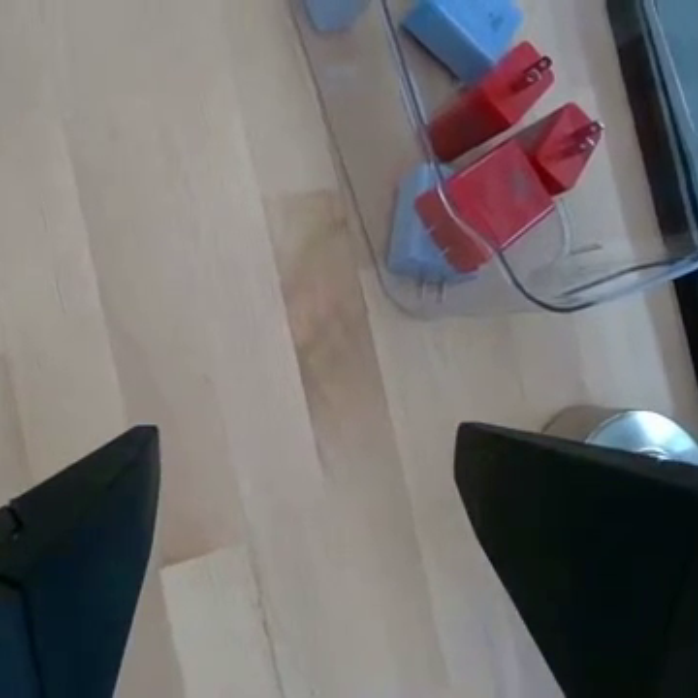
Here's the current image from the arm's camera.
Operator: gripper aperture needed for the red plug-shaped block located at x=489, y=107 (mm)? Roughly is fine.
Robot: 28 millimetres
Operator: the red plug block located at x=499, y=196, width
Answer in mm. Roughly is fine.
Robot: 61 millimetres
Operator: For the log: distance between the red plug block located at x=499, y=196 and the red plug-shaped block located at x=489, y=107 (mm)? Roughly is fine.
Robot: 51 millimetres
